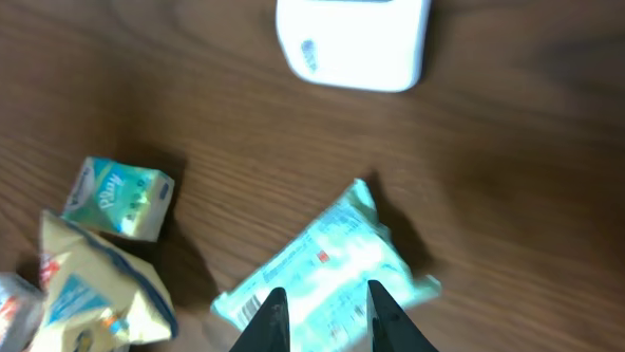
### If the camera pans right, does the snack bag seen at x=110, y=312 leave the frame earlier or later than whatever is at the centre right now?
Earlier.

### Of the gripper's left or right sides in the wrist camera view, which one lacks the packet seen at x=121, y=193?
Right.

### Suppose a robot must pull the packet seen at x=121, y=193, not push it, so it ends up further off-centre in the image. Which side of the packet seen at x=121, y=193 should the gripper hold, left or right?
Left.

